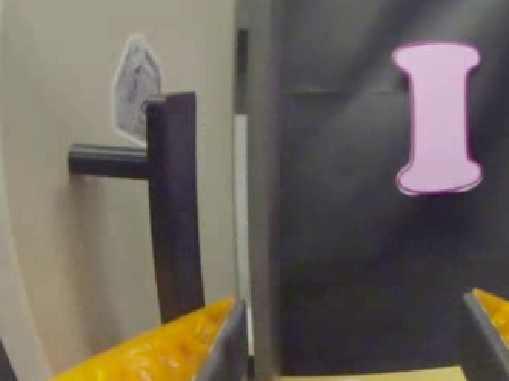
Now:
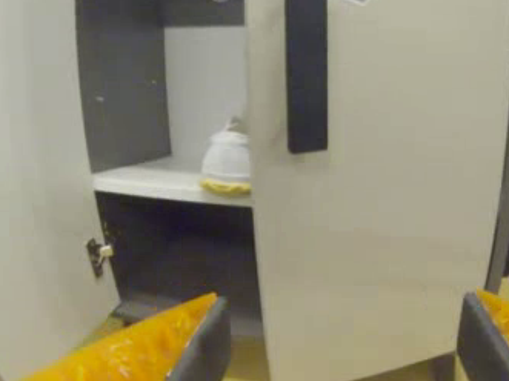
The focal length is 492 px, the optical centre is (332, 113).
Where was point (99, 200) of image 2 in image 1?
out of view
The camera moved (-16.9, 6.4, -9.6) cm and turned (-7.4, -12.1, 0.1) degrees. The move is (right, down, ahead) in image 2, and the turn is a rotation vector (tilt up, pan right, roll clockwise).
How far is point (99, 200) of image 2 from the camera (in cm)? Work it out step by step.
In image 1: out of view, so can't triangulate
Estimated depth ≈ 57.2 cm
